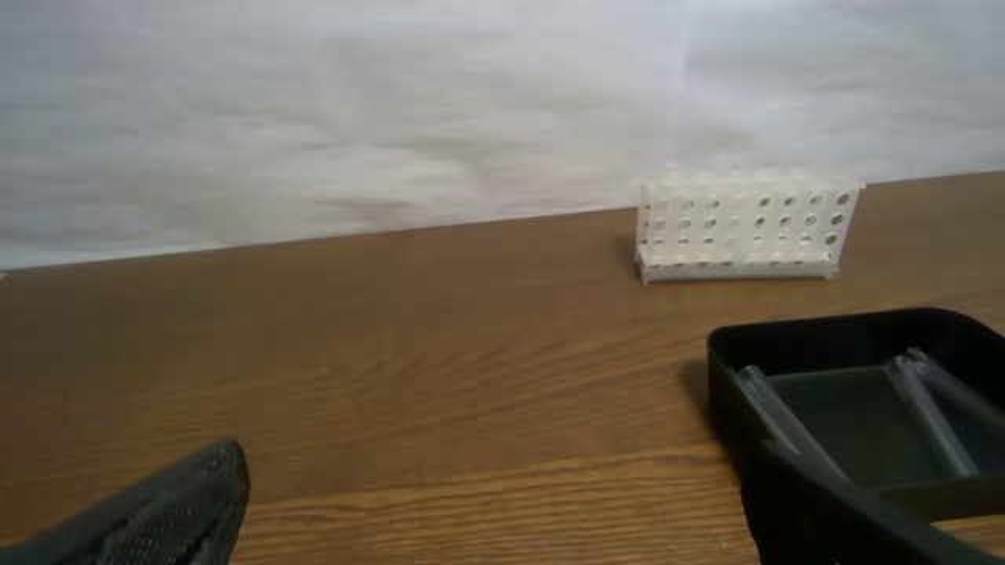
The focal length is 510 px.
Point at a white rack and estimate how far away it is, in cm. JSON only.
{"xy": [745, 222], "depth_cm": 46.4}
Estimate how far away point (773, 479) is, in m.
0.084
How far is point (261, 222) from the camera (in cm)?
61.7
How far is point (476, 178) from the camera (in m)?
0.616
